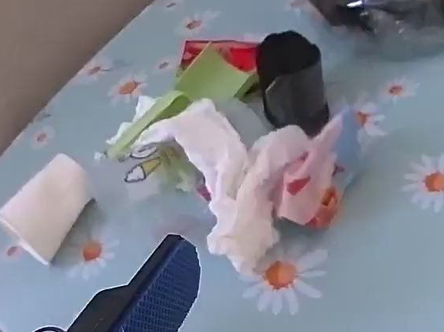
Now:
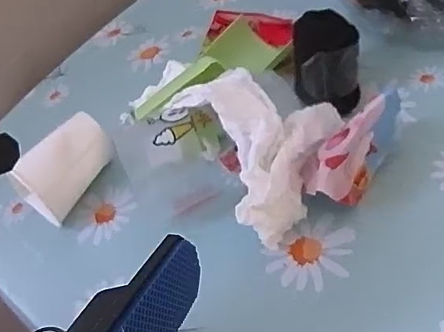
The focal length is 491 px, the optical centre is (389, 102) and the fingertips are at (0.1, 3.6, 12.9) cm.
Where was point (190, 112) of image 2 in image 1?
[158, 147]
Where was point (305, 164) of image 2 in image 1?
[274, 189]
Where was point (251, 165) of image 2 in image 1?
[218, 195]
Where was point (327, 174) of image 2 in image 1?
[289, 199]
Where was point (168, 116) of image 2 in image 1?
[138, 153]
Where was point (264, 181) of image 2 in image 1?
[231, 210]
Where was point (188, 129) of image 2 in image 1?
[158, 164]
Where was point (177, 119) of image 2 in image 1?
[146, 155]
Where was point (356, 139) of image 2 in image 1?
[316, 161]
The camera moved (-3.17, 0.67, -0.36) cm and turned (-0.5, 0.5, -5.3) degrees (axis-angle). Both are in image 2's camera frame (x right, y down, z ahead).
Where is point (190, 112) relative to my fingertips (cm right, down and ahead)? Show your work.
Match in image 1: (158, 147)
Lens distortion: too large to triangulate
Depth by eye ~ 33.6 cm
Right of the camera ~ -14.5 cm
Down from the camera ~ 0.7 cm
From the fingertips = (right, down, depth) - fingertips = (-14.5, 0.7, 33.6) - (0.1, 3.6, 12.9) = (-14.6, -2.9, 20.7) cm
Between the fingers? no
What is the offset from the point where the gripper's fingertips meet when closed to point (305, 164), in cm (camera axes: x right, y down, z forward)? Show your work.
Match in image 1: (274, 189)
Lens distortion: too large to triangulate
Depth by eye ~ 33.9 cm
Right of the camera ~ -5.9 cm
Down from the camera ~ 4.4 cm
From the fingertips = (right, down, depth) - fingertips = (-5.9, 4.4, 33.9) - (0.1, 3.6, 12.9) = (-6.0, 0.8, 21.0) cm
Between the fingers? no
